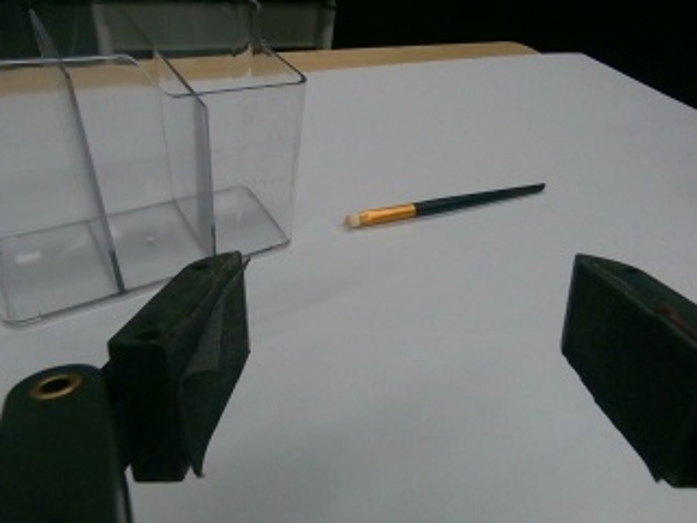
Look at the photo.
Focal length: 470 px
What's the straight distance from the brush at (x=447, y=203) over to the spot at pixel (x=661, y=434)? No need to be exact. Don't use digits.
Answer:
twenty-two centimetres
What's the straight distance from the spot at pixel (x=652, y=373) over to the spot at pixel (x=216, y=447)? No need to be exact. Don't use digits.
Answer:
thirteen centimetres
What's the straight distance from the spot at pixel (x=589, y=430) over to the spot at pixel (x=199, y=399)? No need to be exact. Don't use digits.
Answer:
seventeen centimetres
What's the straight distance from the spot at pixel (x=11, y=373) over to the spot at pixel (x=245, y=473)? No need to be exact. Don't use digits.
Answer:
nine centimetres
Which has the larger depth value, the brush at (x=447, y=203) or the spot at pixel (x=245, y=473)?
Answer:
the brush at (x=447, y=203)
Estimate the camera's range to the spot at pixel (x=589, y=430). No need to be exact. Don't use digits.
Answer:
nineteen centimetres
